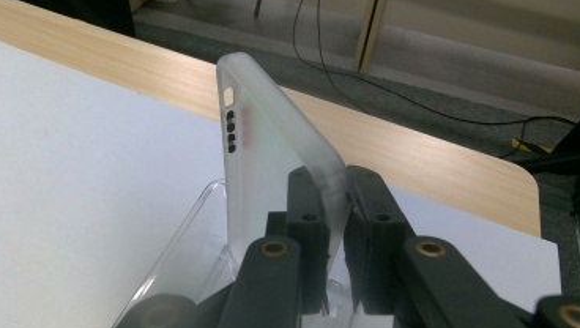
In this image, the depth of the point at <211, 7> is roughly 1.85 m.
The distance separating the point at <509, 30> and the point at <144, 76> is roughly 1.28 m.
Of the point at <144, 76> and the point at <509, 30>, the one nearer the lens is the point at <144, 76>.
